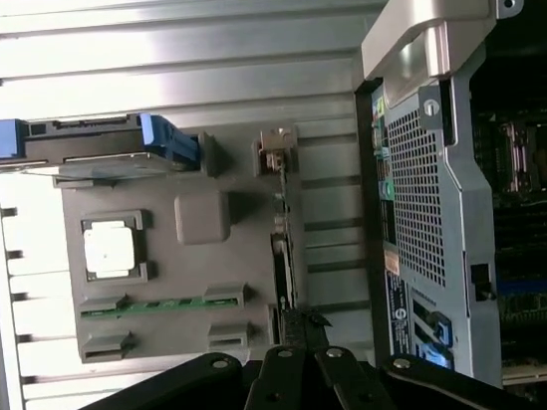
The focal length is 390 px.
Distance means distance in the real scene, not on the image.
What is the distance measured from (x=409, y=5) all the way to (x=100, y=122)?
0.581 feet

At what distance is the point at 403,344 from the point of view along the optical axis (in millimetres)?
355

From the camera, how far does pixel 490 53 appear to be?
33.8 centimetres

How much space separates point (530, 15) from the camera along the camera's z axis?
234 mm

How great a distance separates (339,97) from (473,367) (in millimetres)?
252

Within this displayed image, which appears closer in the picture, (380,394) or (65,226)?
(380,394)

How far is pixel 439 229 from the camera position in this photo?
230 mm

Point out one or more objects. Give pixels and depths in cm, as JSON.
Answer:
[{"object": "green memory stick", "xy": [157, 307], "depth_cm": 34.8}, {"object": "gpu", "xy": [282, 258], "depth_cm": 28.8}, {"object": "processor chip", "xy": [109, 250], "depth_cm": 34.8}, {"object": "blue-labelled hard drive", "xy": [97, 143], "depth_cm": 21.1}, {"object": "open computer case", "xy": [425, 197], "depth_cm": 24.7}, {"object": "grey holder", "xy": [175, 272], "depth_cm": 36.5}]

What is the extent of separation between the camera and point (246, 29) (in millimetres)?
364

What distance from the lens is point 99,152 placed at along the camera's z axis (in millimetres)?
211

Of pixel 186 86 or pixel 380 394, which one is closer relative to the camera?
pixel 380 394

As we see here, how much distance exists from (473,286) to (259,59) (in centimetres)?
27.0

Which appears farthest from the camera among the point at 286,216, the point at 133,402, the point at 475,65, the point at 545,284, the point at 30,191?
the point at 30,191

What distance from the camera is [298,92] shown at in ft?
1.201

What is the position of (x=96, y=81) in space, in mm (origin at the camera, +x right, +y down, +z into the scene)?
(-165, -116, 368)

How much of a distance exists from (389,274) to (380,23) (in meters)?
0.210

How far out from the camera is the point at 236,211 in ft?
1.197

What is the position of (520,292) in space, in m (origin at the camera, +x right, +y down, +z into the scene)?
(0.227, 0.080, 0.351)
